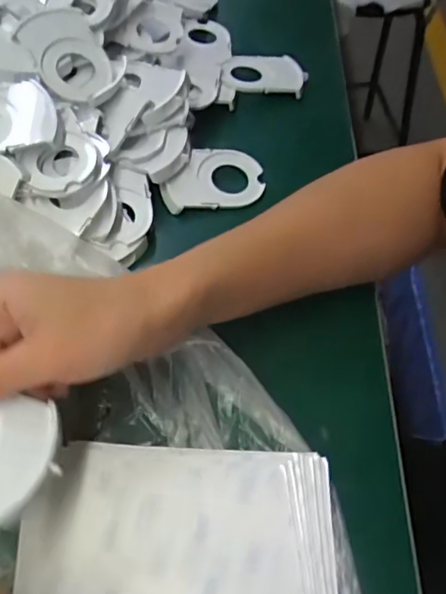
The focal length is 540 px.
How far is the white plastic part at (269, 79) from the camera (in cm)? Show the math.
Endpoints: (222, 69), (307, 78)
Actual span ≈ 7.9 cm
Span in pixels = √((307 − 222)² + (78 − 69)²) = 85 px
Depth = focal length × actual span / span in pixels = 540 × 7.9 / 85 = 50.2 cm
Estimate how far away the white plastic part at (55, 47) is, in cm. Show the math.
Endpoints: (33, 14), (91, 97)
Actual span ≈ 7.6 cm
Span in pixels = √((91 − 33)² + (97 − 14)²) = 101 px
Depth = focal length × actual span / span in pixels = 540 × 7.6 / 101 = 40.6 cm
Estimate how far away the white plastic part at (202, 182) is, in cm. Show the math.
Endpoints: (160, 184), (262, 173)
Actual span ≈ 8.0 cm
Span in pixels = √((262 − 160)² + (184 − 173)²) = 103 px
Depth = focal length × actual span / span in pixels = 540 × 8.0 / 103 = 41.9 cm
